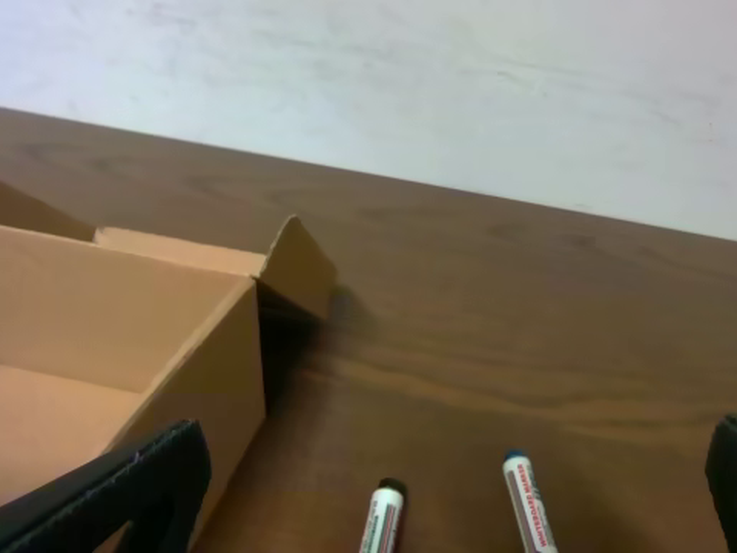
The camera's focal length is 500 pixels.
remaining TCP advance to the white marker near [518, 473]: 12.5 cm
the white marker near [518, 473] horizontal offset from tool tip: Right by 3.9 cm
vertical TCP jog to the white marker near [518, 473] in wrist frame: Down by 13.5 cm
